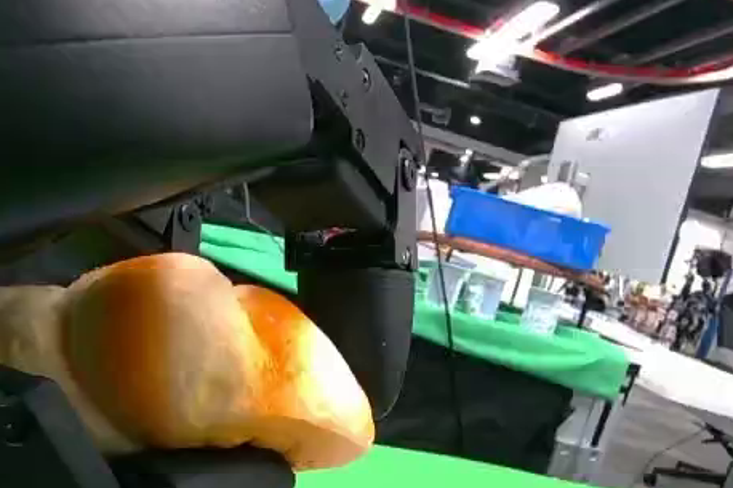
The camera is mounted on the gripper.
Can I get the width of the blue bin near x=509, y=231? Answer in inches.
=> 2.7 in
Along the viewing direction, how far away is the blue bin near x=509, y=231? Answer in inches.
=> 36.9 in
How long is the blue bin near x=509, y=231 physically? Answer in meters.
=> 0.224 m
